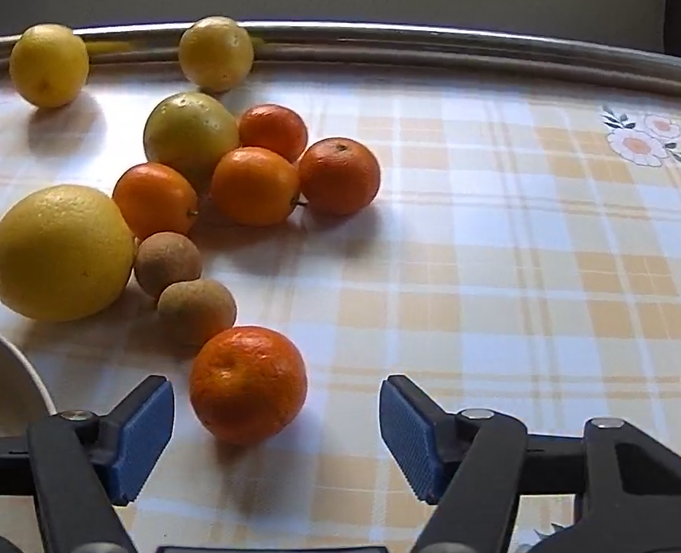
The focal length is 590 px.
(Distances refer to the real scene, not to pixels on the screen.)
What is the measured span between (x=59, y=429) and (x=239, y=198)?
17.9 centimetres

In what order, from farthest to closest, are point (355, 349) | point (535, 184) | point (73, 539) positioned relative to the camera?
point (535, 184), point (355, 349), point (73, 539)

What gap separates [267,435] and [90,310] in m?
0.087

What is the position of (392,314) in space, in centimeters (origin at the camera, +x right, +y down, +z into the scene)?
(2.1, 1.5, 23.7)

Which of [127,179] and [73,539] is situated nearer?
[73,539]

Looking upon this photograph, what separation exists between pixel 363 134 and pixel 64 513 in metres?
0.284

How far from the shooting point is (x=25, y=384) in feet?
0.593

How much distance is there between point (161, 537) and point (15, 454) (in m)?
0.107

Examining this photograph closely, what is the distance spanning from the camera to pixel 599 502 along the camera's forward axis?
7.0cm

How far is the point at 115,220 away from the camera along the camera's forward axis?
0.216 meters

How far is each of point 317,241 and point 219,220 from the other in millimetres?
48

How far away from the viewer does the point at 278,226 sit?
27.2 centimetres

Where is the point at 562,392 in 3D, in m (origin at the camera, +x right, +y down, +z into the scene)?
(0.083, 0.044, 0.210)

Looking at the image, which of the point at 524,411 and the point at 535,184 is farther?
the point at 535,184

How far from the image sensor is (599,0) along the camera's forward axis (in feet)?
3.979

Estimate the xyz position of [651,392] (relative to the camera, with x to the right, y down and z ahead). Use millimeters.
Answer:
(123, 46, 207)

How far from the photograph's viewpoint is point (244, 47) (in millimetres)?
339

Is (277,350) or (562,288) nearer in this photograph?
(277,350)

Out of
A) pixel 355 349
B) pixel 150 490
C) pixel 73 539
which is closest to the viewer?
pixel 73 539

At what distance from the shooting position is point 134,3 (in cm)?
132.5

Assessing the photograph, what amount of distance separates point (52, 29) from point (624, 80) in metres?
0.382

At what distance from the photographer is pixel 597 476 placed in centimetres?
7.6

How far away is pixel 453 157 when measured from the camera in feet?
1.009
